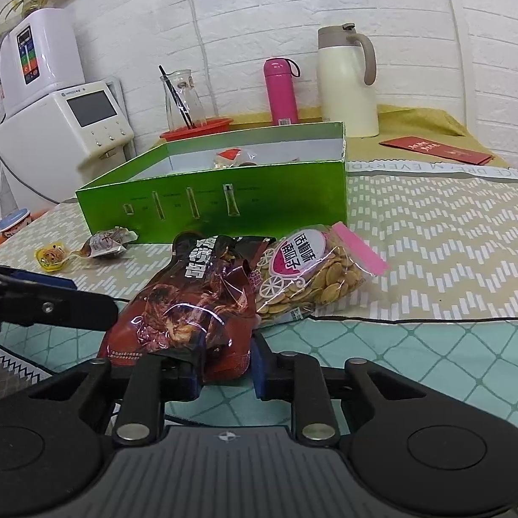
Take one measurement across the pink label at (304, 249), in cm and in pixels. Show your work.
Physical size ≈ 4.0 cm
Edge pixels: (270, 272), (324, 236)
Size in the image = √((324 − 270)² + (272 − 236)²) = 65 px
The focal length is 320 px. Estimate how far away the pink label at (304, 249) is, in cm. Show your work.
Depth = focal length × physical size / size in the image = 320 × 4.0 / 65 = 19.7 cm
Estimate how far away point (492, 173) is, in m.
0.32
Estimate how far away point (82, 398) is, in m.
0.06
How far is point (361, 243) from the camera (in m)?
0.18
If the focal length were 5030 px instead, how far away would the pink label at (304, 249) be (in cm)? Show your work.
Depth = focal length × physical size / size in the image = 5030 × 4.0 / 65 = 309.5 cm
